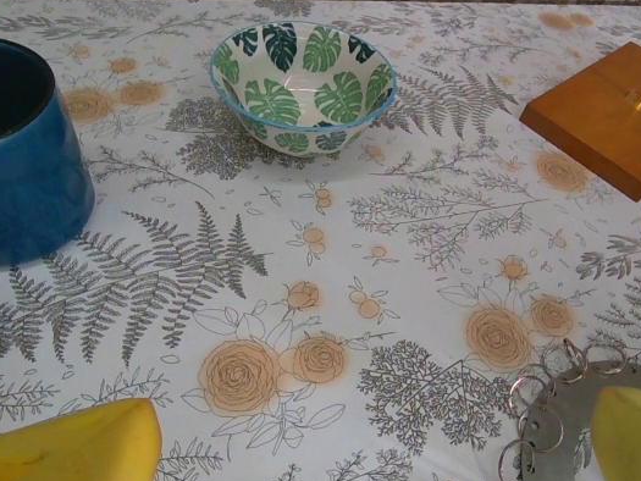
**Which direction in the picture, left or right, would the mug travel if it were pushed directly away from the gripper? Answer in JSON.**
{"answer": "left"}

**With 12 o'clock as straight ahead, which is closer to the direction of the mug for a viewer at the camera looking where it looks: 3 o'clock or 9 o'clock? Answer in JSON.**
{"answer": "9 o'clock"}

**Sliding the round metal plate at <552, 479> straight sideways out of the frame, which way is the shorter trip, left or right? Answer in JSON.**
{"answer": "right"}

